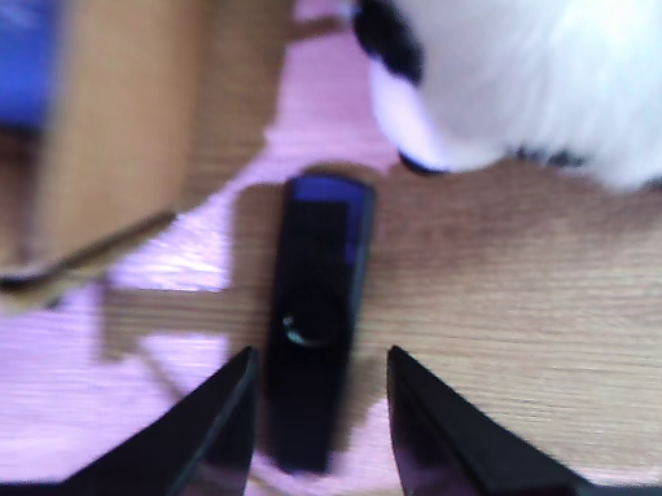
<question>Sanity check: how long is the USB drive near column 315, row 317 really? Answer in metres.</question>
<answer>Roughly 0.072 metres at its longest.</answer>
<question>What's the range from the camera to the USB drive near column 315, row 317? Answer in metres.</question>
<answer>The USB drive near column 315, row 317 sits about 0.131 metres away.</answer>
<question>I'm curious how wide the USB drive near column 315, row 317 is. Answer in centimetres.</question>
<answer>Close to 1.9 centimetres.</answer>
